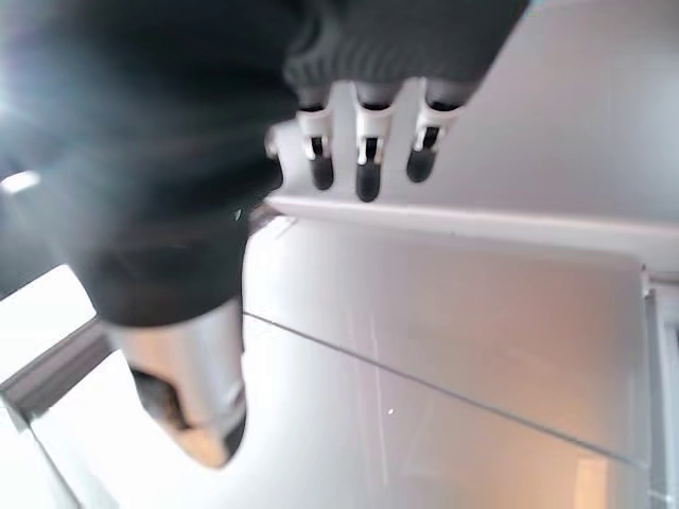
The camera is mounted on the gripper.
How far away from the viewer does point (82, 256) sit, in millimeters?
I'd say 74 mm.
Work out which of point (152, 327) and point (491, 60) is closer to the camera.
Point (152, 327) sits closer.
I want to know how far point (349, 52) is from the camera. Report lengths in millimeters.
About 87 mm from the camera.
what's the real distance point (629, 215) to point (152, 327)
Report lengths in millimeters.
It's about 811 mm.
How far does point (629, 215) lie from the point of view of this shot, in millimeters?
Maybe 614 mm.
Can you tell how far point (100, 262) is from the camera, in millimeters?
Roughly 75 mm from the viewpoint.
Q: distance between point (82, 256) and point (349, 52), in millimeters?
Estimated: 81 mm.
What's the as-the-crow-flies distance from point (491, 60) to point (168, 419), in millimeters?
Somewhere around 154 mm.
